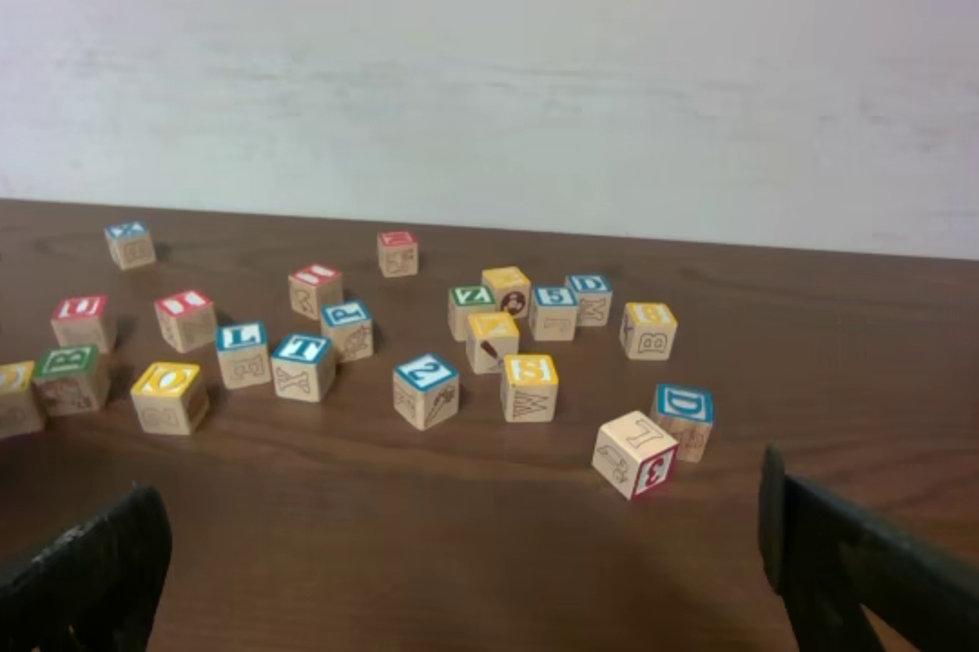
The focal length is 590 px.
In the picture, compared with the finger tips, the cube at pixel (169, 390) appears higher.
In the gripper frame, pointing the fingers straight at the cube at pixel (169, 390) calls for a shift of 164 mm to the left and 98 mm down.
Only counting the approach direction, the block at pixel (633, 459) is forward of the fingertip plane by 168 mm.
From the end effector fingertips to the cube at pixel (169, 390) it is 283 mm.
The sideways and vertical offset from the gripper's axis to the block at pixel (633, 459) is 85 mm to the right and 112 mm down.
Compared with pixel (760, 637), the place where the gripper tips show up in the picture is higher.
